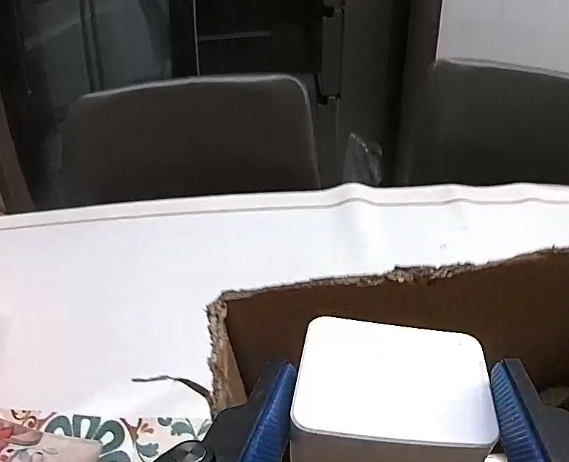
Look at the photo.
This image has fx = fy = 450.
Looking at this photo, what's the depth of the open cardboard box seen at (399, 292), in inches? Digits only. 7.1
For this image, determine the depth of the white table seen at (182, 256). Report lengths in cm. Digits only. 44.8
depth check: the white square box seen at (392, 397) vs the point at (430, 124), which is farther point at (430, 124)
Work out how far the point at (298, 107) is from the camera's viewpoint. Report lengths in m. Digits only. 0.552
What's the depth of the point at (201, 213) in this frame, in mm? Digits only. 507
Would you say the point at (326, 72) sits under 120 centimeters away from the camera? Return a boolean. false
